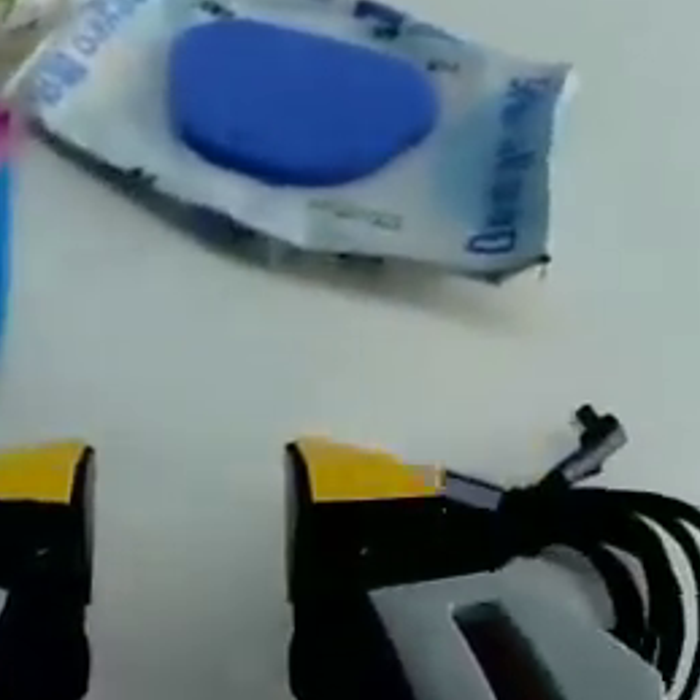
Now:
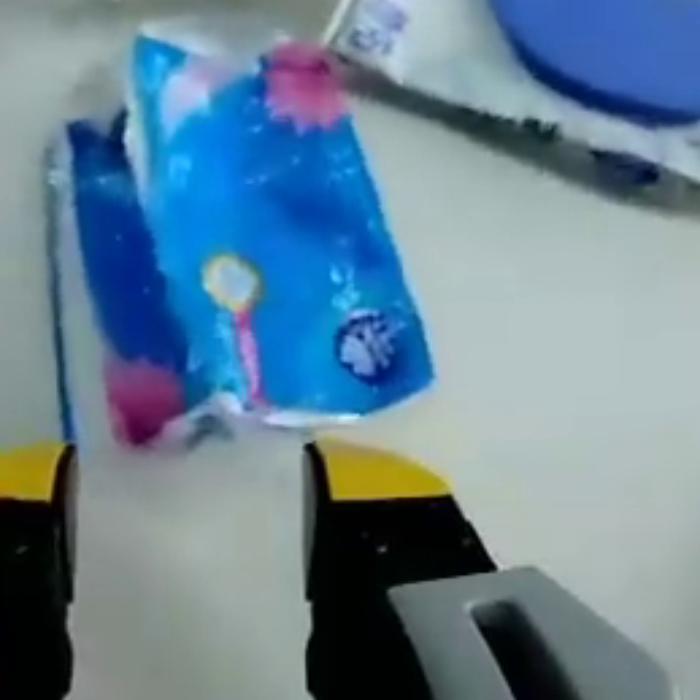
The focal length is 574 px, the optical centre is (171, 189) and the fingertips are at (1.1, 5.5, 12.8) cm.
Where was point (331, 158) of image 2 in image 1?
out of view
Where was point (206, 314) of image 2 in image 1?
out of view
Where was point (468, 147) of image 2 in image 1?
[107, 193]
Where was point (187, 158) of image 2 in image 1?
out of view
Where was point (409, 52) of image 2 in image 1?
[69, 105]
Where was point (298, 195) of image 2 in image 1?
out of view
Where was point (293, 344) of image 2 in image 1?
out of view
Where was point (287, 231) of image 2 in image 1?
out of view
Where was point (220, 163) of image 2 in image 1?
out of view
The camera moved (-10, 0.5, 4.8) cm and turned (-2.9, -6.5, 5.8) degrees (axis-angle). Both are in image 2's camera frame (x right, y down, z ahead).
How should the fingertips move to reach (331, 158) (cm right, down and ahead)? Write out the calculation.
Same point in image 1: out of view, so can't triangulate
Depth ≈ 17.5 cm
Right of the camera = (x - centre x) · depth / focal length = (331 - 171) · 17.5 / 574 = 4.9 cm
Down from the camera = (y - centre y) · depth / focal length = (158 - 189) · 17.5 / 574 = -0.9 cm
Offset = (right, down, depth) - fingertips = (4.9, -0.9, 17.5) - (1.1, 5.5, 12.8) = (3.8, -6.4, 4.7) cm
Is that point where the fingertips would close? no
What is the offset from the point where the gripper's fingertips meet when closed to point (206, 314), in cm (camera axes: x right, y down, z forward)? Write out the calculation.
Same point in image 1: out of view, so can't triangulate
Depth ≈ 14.5 cm
Right of the camera = (x - centre x) · depth / focal length = (206 - 171) · 14.5 / 574 = 0.9 cm
Down from the camera = (y - centre y) · depth / focal length = (314 - 189) · 14.5 / 574 = 3.2 cm
Offset = (right, down, depth) - fingertips = (0.9, 3.2, 14.5) - (1.1, 5.5, 12.8) = (-0.2, -2.3, 1.7) cm
Is that point where the fingertips would close? no
